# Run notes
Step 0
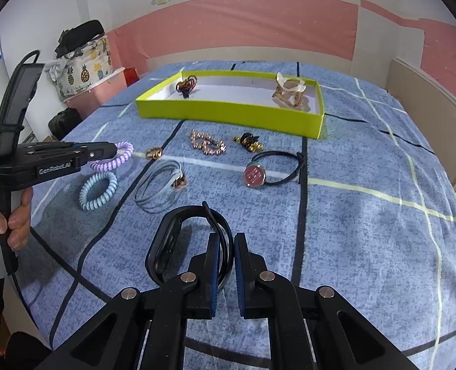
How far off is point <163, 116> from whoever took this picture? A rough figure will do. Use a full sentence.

Point <163, 116> has a depth from the camera of 27 centimetres.

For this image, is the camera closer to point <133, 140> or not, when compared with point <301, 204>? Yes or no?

no

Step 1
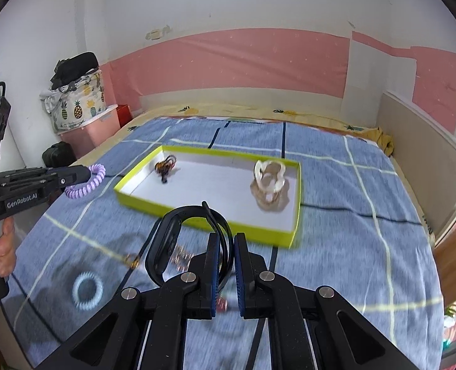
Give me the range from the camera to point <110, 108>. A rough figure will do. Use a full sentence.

Seen from the camera, point <110, 108> lies at a depth of 125 centimetres.

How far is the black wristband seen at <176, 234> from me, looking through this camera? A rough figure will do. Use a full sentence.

The camera sees the black wristband seen at <176, 234> at a depth of 12 centimetres.

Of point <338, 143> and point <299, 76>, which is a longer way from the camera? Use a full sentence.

Of point <338, 143> and point <299, 76>, the more remote from the camera is point <299, 76>.

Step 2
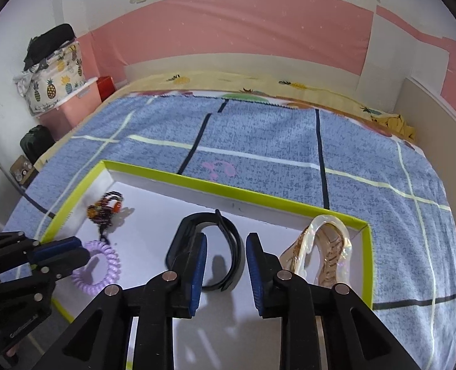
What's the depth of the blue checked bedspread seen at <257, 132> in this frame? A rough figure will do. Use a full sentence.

The estimated depth of the blue checked bedspread seen at <257, 132> from the camera is 25 centimetres.

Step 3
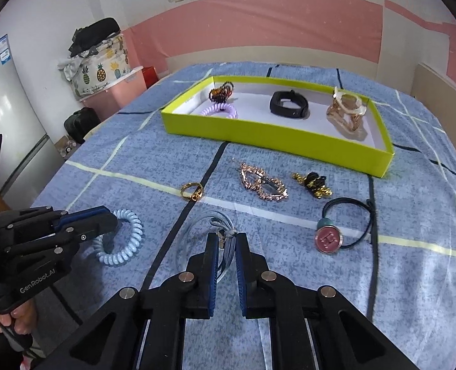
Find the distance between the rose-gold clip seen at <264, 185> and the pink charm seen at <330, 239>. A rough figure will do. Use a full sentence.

The straight-line distance between the rose-gold clip seen at <264, 185> and the pink charm seen at <330, 239> is 7 centimetres.

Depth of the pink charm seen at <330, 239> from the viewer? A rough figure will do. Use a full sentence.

In camera coordinates, the pink charm seen at <330, 239> has a depth of 12 centimetres.

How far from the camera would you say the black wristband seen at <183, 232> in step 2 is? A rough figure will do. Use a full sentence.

The depth at the black wristband seen at <183, 232> in step 2 is 15 centimetres.

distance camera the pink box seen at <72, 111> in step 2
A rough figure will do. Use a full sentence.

The pink box seen at <72, 111> in step 2 is at a depth of 87 centimetres.

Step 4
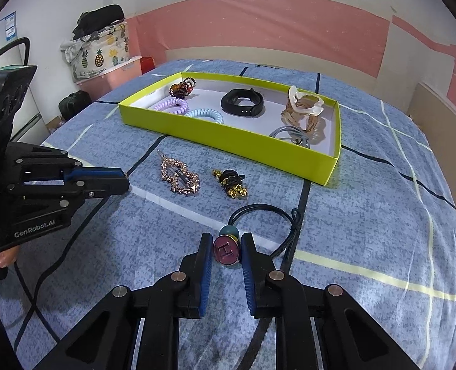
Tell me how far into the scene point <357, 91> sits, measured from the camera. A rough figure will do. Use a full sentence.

The camera is separated from point <357, 91> by 33 centimetres.

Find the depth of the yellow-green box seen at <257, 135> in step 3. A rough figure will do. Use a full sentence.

The range from the camera to the yellow-green box seen at <257, 135> in step 3 is 19 centimetres.

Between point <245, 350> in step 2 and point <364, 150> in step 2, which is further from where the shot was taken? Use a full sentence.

Of point <364, 150> in step 2 and point <245, 350> in step 2, the more remote from the camera is point <364, 150> in step 2.

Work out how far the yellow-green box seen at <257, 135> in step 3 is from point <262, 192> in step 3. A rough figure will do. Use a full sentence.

The direct distance between the yellow-green box seen at <257, 135> in step 3 and point <262, 192> in step 3 works out to 6 centimetres.

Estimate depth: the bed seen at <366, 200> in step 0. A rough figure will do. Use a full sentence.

The distance from the camera to the bed seen at <366, 200> in step 0 is 15 centimetres.

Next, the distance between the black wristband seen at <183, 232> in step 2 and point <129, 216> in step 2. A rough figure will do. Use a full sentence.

The distance separating the black wristband seen at <183, 232> in step 2 and point <129, 216> in step 2 is roughly 7 centimetres.

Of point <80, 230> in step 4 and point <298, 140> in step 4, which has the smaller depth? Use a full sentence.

Looking at point <80, 230> in step 4 and point <298, 140> in step 4, the camera sits closer to point <80, 230> in step 4.

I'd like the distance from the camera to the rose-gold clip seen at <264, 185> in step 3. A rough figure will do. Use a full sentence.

The z-distance from the camera to the rose-gold clip seen at <264, 185> in step 3 is 17 centimetres.

